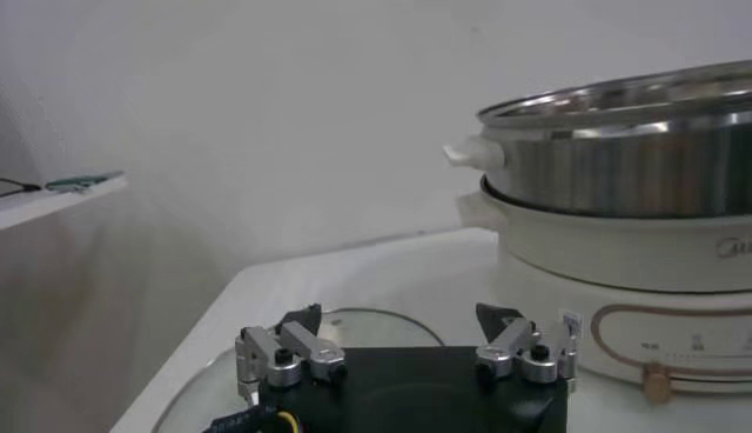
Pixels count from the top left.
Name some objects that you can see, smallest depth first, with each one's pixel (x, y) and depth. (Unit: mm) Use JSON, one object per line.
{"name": "stainless steel steamer pot", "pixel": [677, 144], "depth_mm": 227}
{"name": "white electric cooker", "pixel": [623, 208], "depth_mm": 255}
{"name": "white shelf", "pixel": [14, 210], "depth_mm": 427}

